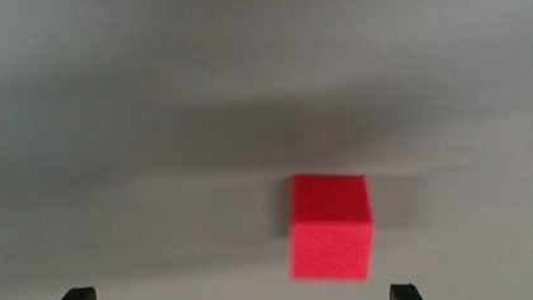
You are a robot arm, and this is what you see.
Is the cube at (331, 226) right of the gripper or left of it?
right
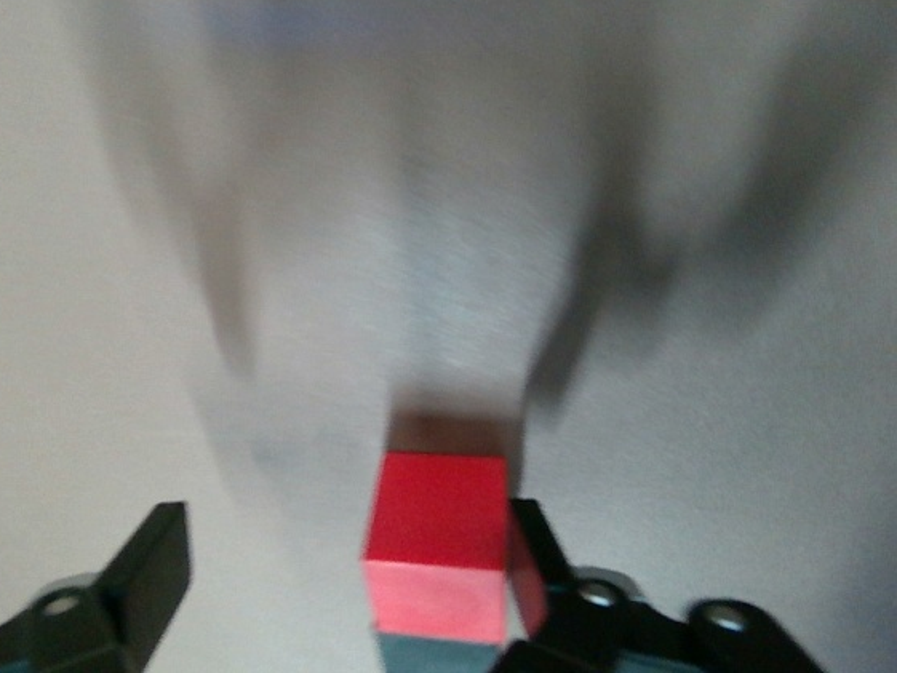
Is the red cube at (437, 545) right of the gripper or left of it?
right
